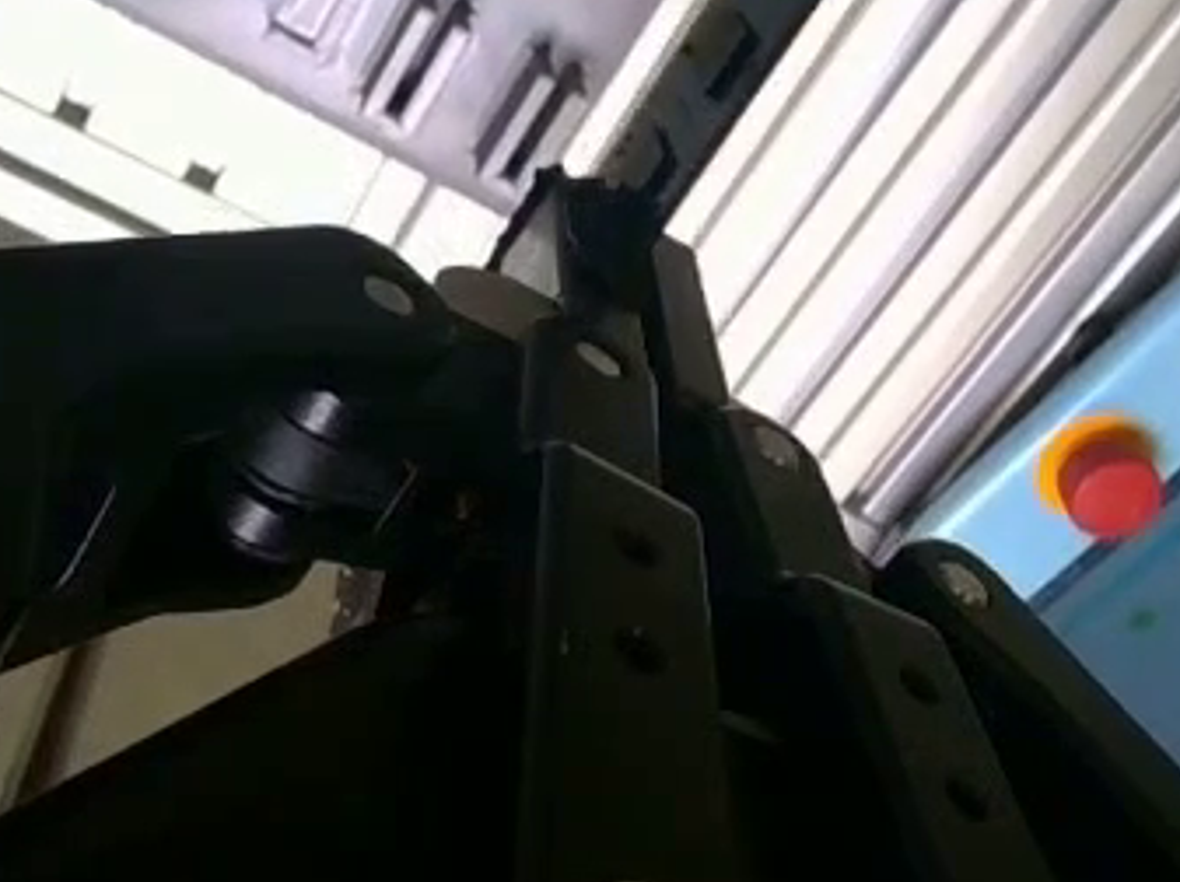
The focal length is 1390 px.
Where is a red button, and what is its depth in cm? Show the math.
Pixel: (1111, 484)
Edge pixels: (1087, 442), (1133, 533)
Apparent size = √((1133 - 1087)² + (533 - 442)²) = 102 px
Real size ≈ 3.0 cm
Depth = focal length × real size / apparent size = 1390 × 3.0 / 102 = 40.9 cm
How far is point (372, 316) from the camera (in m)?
0.11
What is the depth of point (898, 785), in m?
0.08
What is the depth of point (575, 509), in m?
0.09
